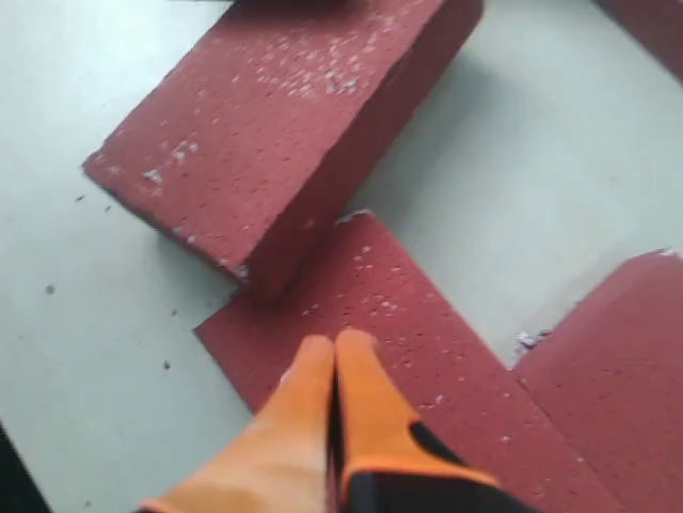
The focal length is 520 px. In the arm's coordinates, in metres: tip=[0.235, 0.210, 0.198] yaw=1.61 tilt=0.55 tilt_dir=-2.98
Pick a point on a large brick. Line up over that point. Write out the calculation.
Large brick: pixel (605, 376)
Spot straight below the gripper: (356, 349)
Offset right in the picture ≈ 0.131 m
Offset up in the picture ≈ -0.011 m
Picture right, in the arm's axes = (cos(yaw), sin(yaw)) = (cos(1.61), sin(1.61)) = (-0.039, 0.999)
Picture up, in the arm's axes = (-sin(yaw), cos(yaw)) = (-0.999, -0.039)
Move = offset right × picture right + offset up × picture up = 0.131 × (-0.039, 0.999) + (-0.011) × (-0.999, -0.039) = (0.006, 0.131) m
Goal = tip + move = (0.235, 0.210) + (0.006, 0.131) = (0.241, 0.341) m
Distance to move = √(0.006² + 0.131²) = 0.131 m
Lined up to begin with (within 0.02 m)? 0.131 ≥ 0.02, so no
